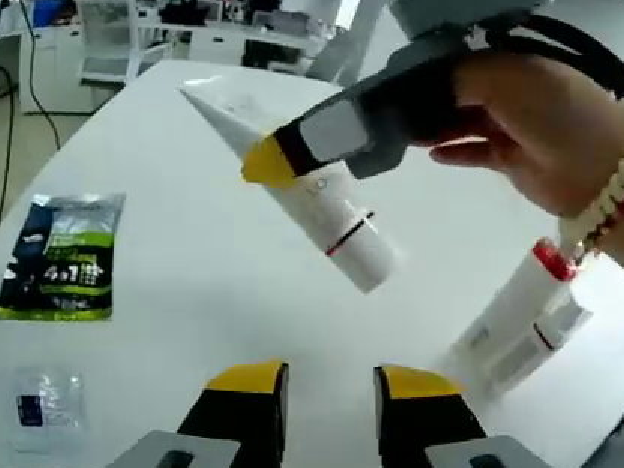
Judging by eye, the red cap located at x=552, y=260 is 6.9 inches from the camera.
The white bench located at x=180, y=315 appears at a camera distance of 8.7 inches.
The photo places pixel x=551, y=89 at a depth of 2.9 inches.
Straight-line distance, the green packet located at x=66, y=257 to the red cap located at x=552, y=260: 15.1 inches.
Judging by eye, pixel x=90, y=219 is 10.3 inches from the camera.
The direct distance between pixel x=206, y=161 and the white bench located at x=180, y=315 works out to 9.6 inches.
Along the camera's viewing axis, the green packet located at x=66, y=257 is 8.6 inches out.
